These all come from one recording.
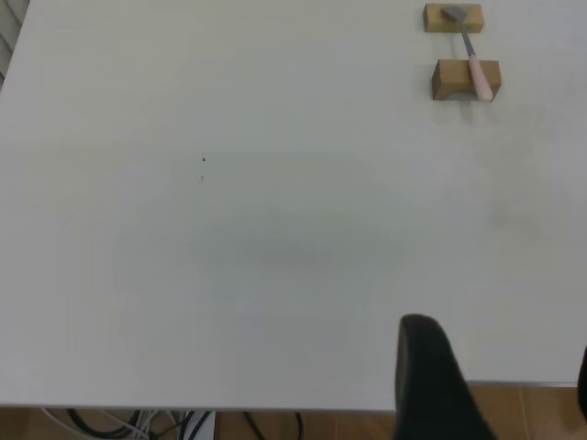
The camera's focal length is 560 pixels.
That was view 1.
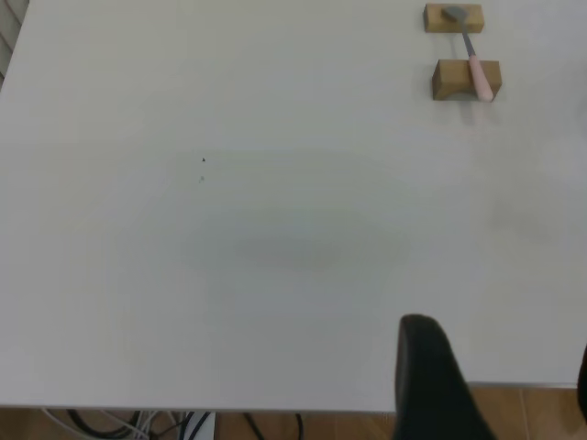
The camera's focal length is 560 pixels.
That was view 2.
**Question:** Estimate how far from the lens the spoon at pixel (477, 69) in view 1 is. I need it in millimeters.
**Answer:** Depth: 541 millimetres.

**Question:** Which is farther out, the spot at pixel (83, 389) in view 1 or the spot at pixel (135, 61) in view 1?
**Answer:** The spot at pixel (135, 61) in view 1 lies farther out.

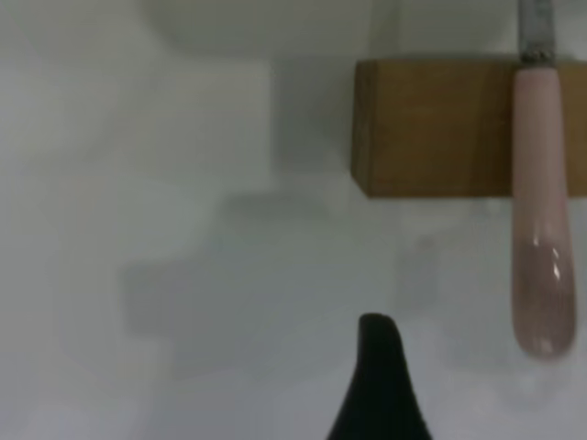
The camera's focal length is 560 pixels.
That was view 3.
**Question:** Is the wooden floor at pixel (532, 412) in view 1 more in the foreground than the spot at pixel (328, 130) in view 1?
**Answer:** no

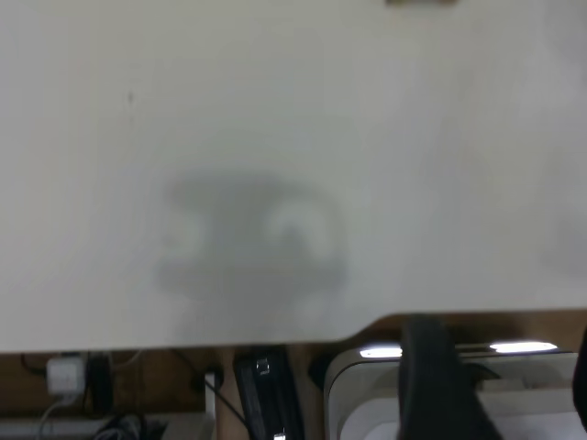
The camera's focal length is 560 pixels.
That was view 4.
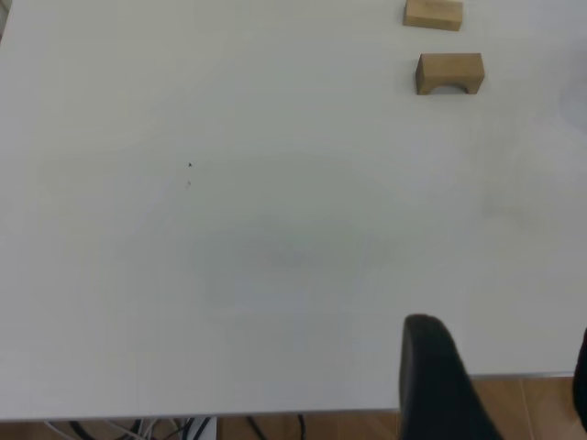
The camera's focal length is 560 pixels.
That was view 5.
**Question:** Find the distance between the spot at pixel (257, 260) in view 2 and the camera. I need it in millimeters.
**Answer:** It's roughly 498 millimetres from the lens.

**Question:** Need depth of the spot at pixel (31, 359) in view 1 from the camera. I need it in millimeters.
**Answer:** It's roughly 459 millimetres from the lens.

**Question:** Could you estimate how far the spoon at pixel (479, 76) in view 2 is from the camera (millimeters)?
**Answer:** It's roughly 537 millimetres from the lens.

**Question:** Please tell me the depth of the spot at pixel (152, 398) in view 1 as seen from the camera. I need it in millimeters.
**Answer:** Its depth is about 449 millimetres.

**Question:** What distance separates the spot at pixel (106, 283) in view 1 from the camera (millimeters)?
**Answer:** Somewhere near 487 millimetres.

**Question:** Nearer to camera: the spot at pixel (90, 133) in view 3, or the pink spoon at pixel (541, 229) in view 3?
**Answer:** The pink spoon at pixel (541, 229) in view 3, I think.

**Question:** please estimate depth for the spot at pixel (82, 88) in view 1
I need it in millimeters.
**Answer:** Around 574 millimetres.

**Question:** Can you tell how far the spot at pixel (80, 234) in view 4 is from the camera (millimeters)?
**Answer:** Its depth is about 505 millimetres.

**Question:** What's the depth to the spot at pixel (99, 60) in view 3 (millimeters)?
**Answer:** It's 148 millimetres away.

